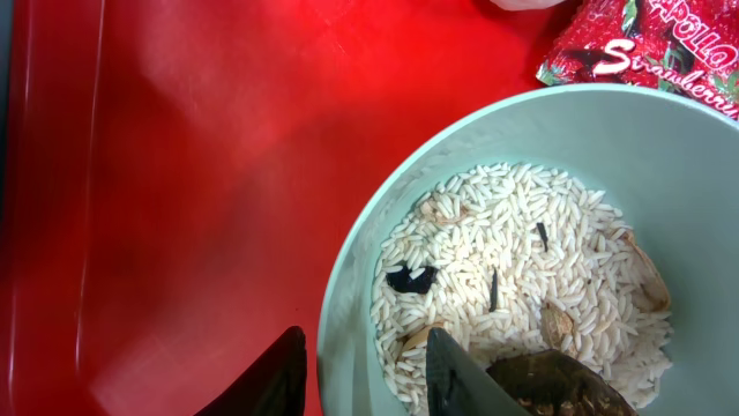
**Tell me how far into the scene the red snack wrapper sits, measured from the camera. In inches, please.**
4 in.

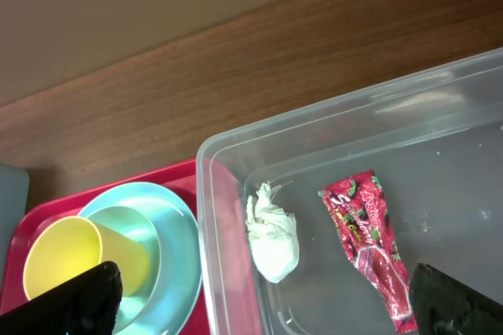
**Tell me how far into the scene the light blue plate seen at <161, 319> sits, measured from the camera. In inches, please.**
12 in.

